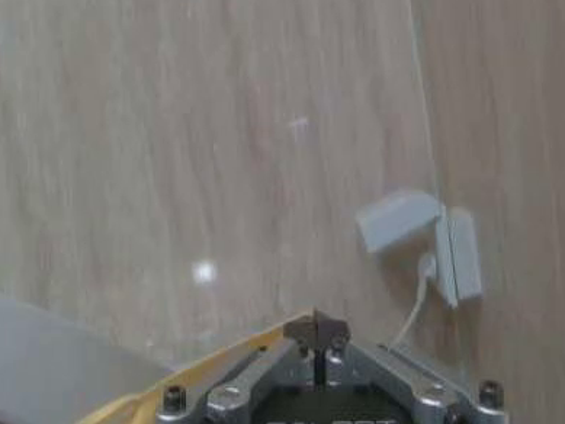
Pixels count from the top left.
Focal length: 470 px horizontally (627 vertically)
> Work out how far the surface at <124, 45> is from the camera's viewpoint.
749 millimeters
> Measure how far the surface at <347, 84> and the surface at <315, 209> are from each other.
155 millimeters
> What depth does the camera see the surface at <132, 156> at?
752 millimeters
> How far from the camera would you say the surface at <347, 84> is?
729 millimeters
